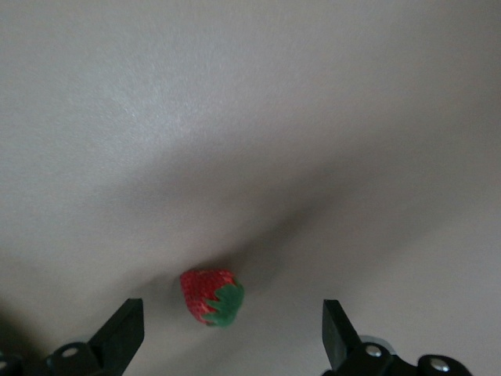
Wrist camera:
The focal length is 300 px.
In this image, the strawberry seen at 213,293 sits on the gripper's left.
